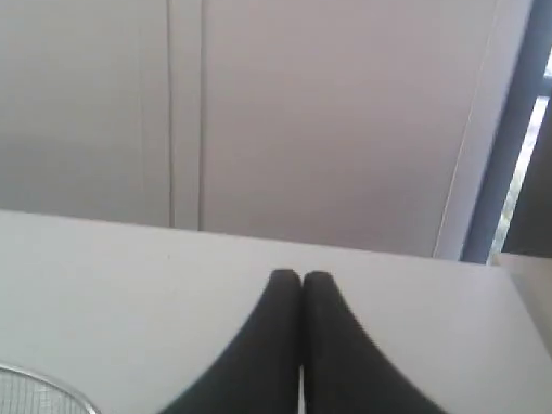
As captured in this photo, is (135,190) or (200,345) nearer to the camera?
(200,345)

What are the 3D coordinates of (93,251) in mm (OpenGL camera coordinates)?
(-229, -56, -694)

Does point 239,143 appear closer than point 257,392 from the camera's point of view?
No

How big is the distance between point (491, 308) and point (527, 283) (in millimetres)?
104

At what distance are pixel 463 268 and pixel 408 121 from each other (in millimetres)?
323

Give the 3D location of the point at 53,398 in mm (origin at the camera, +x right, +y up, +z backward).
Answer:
(-170, -146, -434)

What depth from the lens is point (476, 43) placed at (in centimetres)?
85.7

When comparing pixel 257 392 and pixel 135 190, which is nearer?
pixel 257 392

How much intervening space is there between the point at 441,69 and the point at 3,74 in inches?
30.63

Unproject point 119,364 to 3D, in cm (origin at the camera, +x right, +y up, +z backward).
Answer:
(-14.8, -14.9, -53.3)

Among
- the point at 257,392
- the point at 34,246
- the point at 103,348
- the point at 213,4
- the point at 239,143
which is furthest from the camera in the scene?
the point at 239,143

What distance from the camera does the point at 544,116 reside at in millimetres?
857

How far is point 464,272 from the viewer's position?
70.2 cm

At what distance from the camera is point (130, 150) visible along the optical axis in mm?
1027

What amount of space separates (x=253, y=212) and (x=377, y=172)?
0.256 m

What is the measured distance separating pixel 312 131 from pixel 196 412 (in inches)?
35.87

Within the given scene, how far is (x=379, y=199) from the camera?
1011 millimetres

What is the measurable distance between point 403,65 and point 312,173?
25.8 cm

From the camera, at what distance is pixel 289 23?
2.896 ft

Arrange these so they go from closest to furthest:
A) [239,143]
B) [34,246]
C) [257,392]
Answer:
1. [257,392]
2. [34,246]
3. [239,143]

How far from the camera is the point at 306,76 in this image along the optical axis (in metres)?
0.920

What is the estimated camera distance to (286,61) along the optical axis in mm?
913

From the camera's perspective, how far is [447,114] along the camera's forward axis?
0.919 metres
